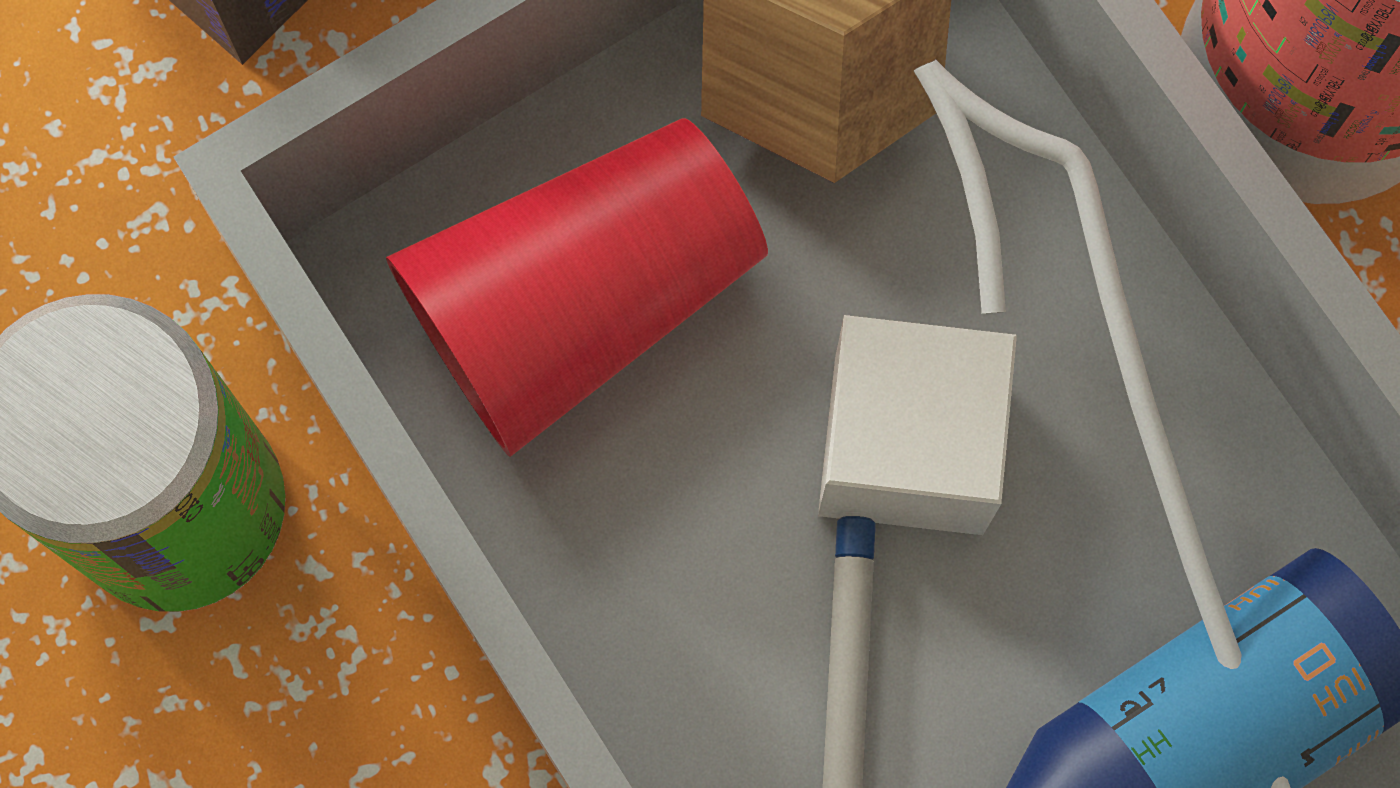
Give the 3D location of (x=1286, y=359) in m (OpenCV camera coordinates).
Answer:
(0.174, -0.010, 0.767)

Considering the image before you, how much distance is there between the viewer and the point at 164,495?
25.94 inches

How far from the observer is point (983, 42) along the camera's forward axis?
0.81m

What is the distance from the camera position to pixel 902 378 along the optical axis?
737 millimetres

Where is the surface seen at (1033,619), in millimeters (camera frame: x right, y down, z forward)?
(100, 67, 771)

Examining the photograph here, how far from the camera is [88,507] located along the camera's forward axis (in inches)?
25.87

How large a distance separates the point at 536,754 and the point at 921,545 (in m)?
0.13

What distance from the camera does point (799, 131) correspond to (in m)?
0.76

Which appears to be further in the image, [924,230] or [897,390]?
[924,230]

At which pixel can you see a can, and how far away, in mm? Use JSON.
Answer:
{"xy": [133, 454], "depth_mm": 660}

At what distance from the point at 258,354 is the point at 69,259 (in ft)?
0.22

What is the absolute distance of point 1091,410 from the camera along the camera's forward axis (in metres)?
0.79

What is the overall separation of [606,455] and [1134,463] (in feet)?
0.53

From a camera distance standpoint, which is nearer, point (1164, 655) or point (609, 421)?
point (1164, 655)

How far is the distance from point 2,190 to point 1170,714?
0.39 metres

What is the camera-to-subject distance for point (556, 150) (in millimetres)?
805

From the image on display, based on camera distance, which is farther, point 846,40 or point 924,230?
point 924,230

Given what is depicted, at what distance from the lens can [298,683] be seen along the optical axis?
2.522 ft
